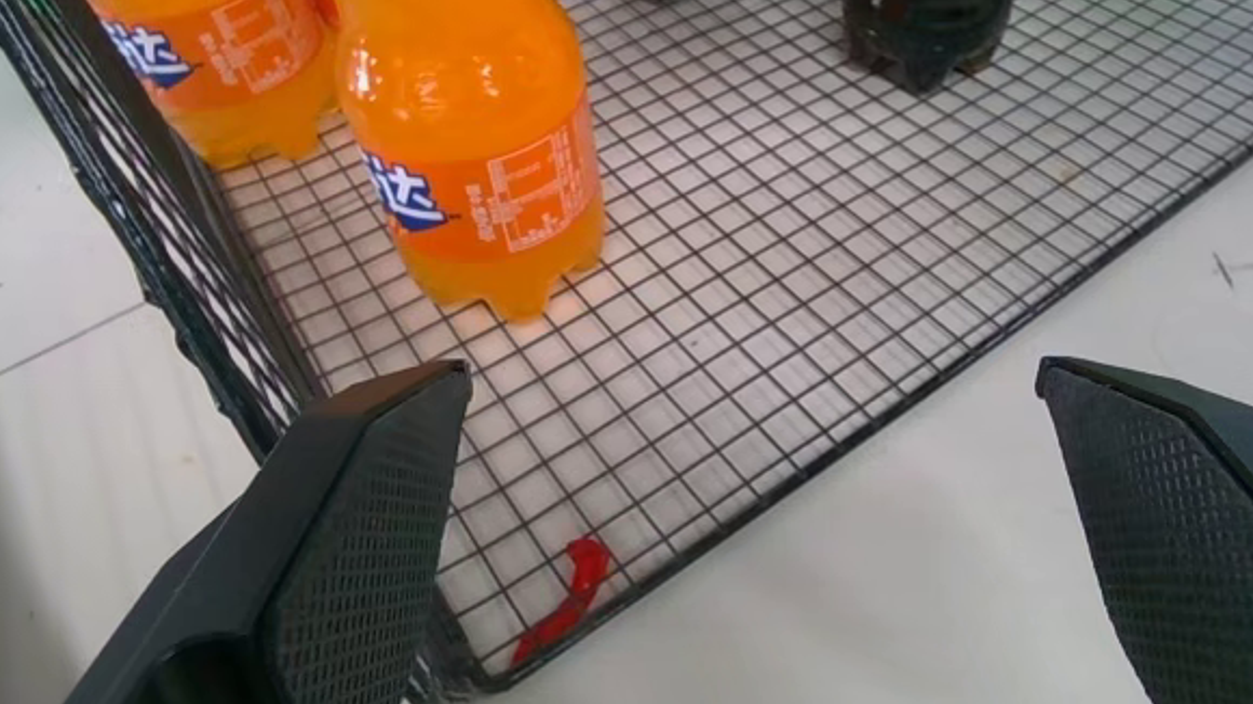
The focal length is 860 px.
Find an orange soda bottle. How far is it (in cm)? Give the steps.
Location: (448, 80)
Endpoints: (338, 78), (560, 7)
Span in pixels = sqrt((560 - 338)^2 + (78 - 7)^2) = 233 px
True span ≈ 5.6 cm
Distance = focal length * true span / span in pixels = 860 * 5.6 / 233 = 20.7 cm
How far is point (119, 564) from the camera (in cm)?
21.7
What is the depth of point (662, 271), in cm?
27.3
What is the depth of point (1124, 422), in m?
0.09
